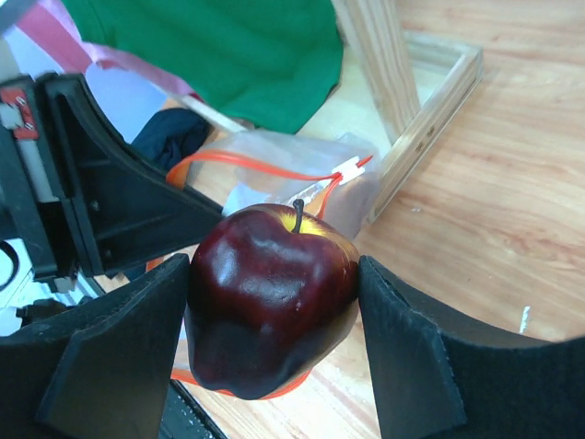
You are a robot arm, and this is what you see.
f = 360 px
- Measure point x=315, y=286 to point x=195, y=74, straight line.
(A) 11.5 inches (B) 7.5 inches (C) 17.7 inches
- C
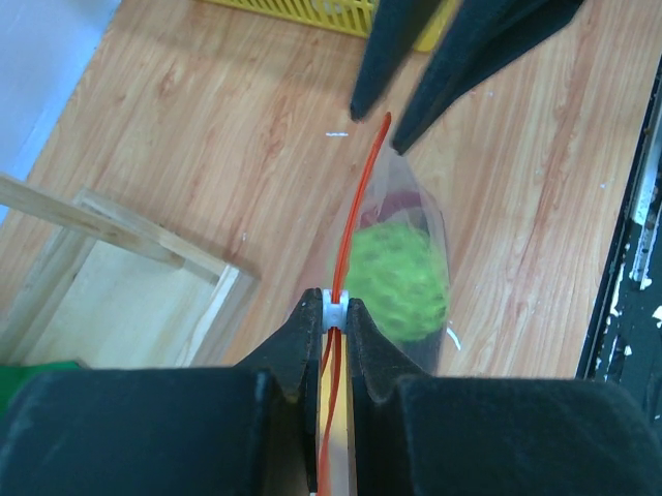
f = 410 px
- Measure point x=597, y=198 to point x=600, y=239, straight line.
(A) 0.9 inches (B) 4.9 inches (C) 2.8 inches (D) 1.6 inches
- D
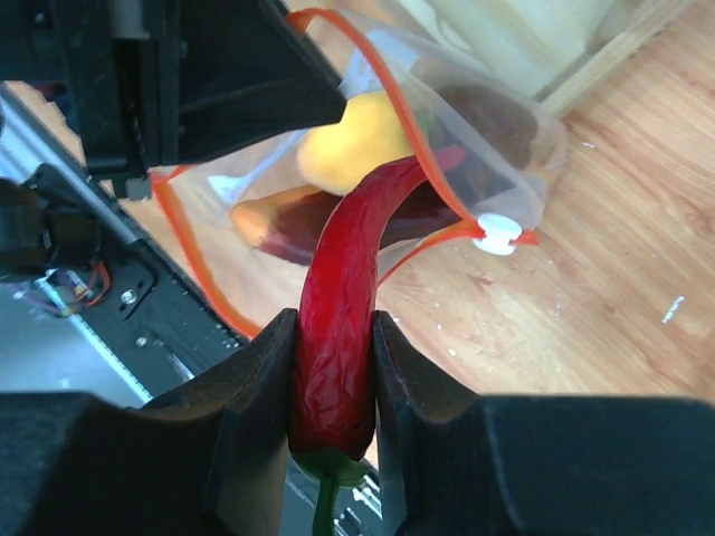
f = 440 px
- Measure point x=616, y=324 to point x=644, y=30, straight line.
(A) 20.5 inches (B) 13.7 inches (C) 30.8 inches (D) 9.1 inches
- D
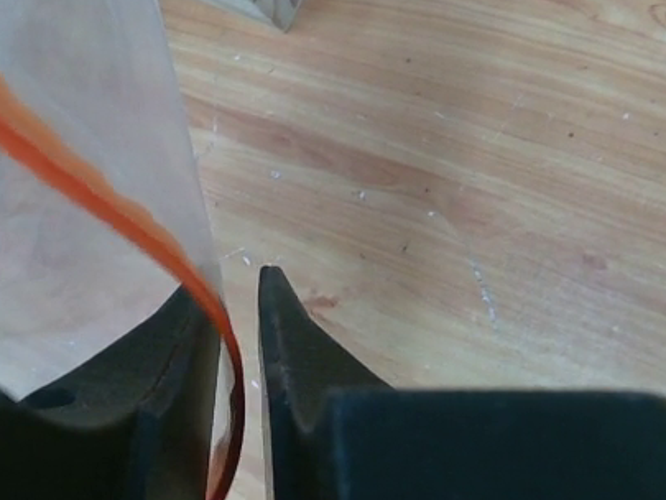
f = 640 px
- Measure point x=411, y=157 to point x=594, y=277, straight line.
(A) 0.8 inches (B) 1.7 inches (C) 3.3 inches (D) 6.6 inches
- C
